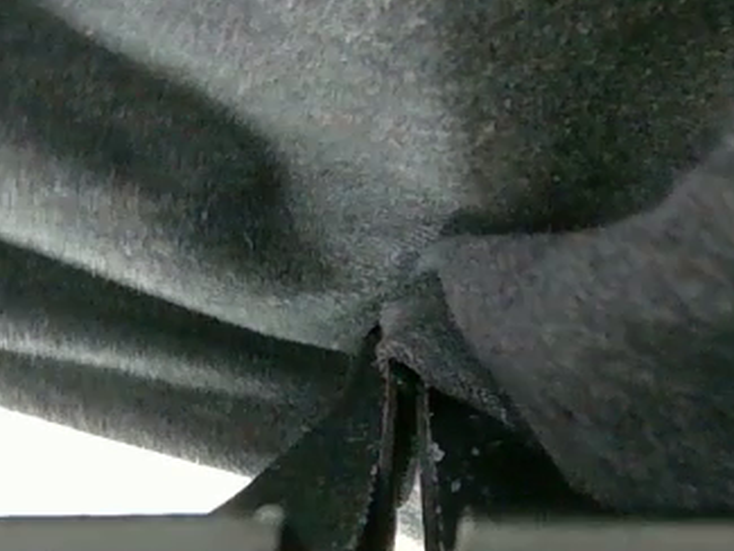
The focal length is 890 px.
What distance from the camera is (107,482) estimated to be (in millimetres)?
205

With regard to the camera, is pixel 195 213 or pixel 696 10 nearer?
pixel 696 10

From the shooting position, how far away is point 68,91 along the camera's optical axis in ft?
0.41

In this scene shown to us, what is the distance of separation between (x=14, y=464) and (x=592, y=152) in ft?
0.53

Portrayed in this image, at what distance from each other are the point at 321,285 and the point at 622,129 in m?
0.05

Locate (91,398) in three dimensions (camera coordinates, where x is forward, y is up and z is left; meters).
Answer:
(0.165, -0.022, 0.050)

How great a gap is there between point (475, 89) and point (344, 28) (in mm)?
17

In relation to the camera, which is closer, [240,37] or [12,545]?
[12,545]

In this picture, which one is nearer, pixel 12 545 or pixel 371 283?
pixel 12 545

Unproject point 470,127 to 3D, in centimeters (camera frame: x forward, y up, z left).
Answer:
(10.4, 1.8, -1.2)

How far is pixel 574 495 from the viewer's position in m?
0.08

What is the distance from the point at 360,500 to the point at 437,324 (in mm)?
42

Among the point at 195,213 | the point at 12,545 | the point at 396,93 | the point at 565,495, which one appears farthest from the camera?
the point at 195,213

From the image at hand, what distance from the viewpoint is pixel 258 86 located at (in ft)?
0.37

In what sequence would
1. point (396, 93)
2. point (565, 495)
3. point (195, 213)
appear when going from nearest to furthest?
point (565, 495), point (396, 93), point (195, 213)

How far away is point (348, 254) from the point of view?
0.413 ft

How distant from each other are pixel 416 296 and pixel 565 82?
40 millimetres

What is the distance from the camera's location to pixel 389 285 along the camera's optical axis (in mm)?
128

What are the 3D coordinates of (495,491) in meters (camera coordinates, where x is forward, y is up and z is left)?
(0.082, -0.020, -0.012)

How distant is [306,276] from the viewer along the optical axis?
0.13 meters

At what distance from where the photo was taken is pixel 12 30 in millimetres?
123

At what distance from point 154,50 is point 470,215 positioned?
4.7cm

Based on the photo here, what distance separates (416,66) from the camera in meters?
0.10
